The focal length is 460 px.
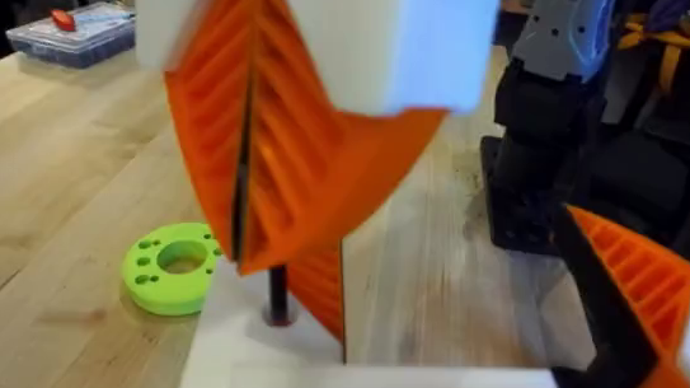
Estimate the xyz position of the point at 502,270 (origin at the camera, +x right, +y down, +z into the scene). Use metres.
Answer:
(0.139, 0.067, 0.408)

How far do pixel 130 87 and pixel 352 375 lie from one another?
63.8cm

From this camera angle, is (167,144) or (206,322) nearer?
(206,322)

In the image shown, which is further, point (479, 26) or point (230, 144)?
point (230, 144)

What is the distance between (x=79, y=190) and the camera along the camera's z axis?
0.45 m

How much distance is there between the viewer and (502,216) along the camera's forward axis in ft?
1.46

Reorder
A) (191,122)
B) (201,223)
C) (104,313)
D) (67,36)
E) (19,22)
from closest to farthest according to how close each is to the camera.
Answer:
(191,122)
(104,313)
(201,223)
(67,36)
(19,22)

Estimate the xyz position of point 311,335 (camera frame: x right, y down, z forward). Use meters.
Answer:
(-0.011, 0.048, 0.155)

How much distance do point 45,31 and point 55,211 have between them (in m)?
0.41

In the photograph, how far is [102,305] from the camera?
34.2 cm

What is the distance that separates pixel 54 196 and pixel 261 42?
414 mm

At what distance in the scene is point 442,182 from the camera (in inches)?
20.20

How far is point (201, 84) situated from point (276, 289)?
0.224ft

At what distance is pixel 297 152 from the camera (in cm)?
11.6

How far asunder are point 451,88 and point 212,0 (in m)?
0.07

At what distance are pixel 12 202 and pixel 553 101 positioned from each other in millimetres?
495

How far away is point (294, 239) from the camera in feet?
0.39

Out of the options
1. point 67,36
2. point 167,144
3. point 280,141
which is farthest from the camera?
point 67,36

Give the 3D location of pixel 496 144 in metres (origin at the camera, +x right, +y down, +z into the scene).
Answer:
(0.182, -0.059, 0.559)

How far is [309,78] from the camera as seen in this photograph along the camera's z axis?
11.0 cm

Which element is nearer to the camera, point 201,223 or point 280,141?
point 280,141

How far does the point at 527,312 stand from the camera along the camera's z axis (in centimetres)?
37.1

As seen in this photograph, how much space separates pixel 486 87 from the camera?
2.424 feet
